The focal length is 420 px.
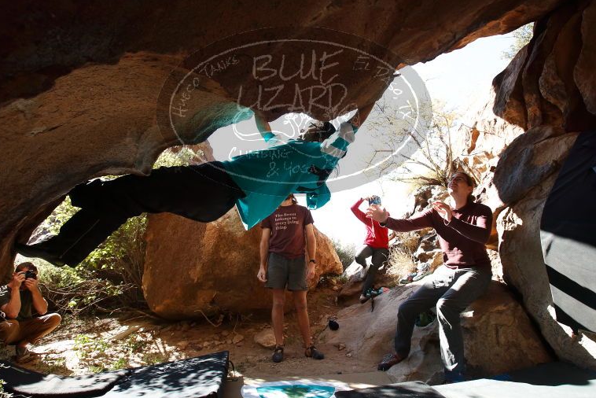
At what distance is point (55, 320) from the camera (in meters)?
5.43

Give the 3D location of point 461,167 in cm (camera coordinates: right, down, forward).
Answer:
(267, -52, 689)

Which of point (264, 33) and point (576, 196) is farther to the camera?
point (576, 196)

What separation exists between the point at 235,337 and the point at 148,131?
3757 mm

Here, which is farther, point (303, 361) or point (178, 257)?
point (178, 257)

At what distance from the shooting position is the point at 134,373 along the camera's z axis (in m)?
3.86

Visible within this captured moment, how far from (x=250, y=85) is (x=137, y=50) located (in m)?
0.87

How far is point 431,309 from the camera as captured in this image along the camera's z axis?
16.0 feet

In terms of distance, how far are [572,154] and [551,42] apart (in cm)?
139

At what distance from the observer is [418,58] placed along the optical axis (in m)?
3.58

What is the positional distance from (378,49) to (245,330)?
4591 mm

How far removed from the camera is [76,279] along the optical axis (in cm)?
671

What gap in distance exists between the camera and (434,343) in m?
4.34

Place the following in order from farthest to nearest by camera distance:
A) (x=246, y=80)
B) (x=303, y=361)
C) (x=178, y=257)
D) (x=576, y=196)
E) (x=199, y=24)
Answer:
1. (x=178, y=257)
2. (x=303, y=361)
3. (x=576, y=196)
4. (x=246, y=80)
5. (x=199, y=24)

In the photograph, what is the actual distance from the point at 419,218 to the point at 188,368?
275 cm

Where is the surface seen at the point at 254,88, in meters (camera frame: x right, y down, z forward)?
(-0.31, -0.78, 2.97)

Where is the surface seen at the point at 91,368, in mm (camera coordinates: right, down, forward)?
(-2540, 2084, 5161)

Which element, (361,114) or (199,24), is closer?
(199,24)

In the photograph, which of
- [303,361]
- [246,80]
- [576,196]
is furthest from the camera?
[303,361]

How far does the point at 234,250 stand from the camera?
6.45m

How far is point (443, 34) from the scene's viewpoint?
3.43 metres

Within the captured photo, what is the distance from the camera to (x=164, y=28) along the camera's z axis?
227 centimetres

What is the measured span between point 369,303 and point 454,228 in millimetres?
2981
